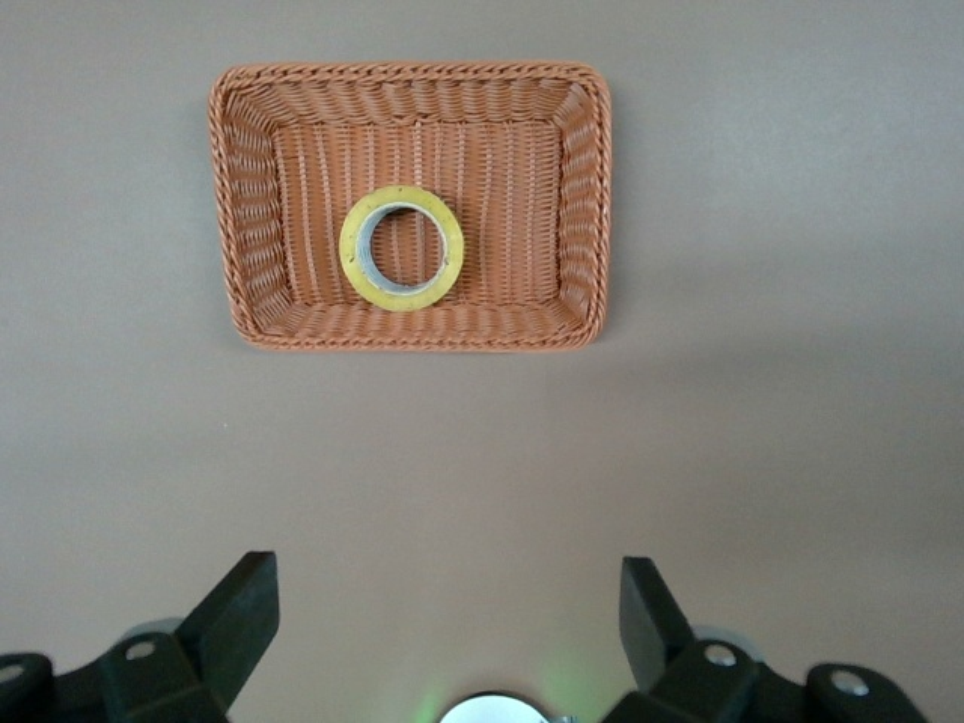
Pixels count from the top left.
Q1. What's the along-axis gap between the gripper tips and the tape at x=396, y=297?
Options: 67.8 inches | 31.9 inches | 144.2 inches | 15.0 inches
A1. 15.0 inches

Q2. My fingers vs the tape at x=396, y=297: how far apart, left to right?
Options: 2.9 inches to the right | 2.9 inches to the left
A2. 2.9 inches to the left

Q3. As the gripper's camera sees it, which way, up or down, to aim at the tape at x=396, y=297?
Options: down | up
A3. up

